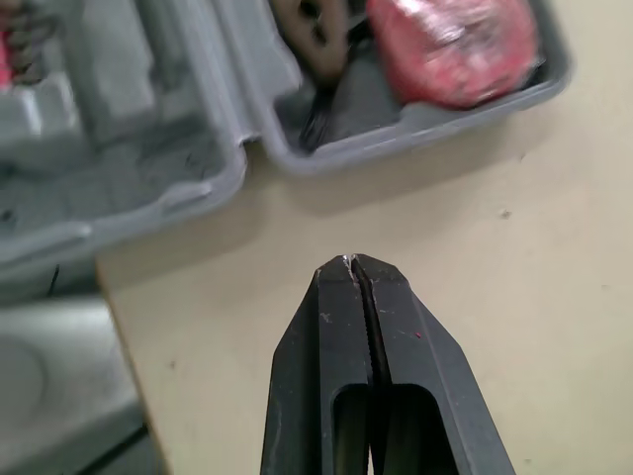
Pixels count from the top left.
distance the surface at column 359, row 193 to the surface at column 213, row 400 = 9.4 cm
the surface at column 361, row 43 depth value = 15.2 cm
the surface at column 557, row 170 → the surface at column 459, row 30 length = 6.8 cm
viewer distance to the surface at column 213, row 400 = 14.2 cm
distance the surface at column 500, row 86 to the surface at column 423, row 227 = 5.6 cm
measured depth of the surface at column 459, row 30 = 13.9 cm
the surface at column 557, row 170 observed depth = 15.4 cm
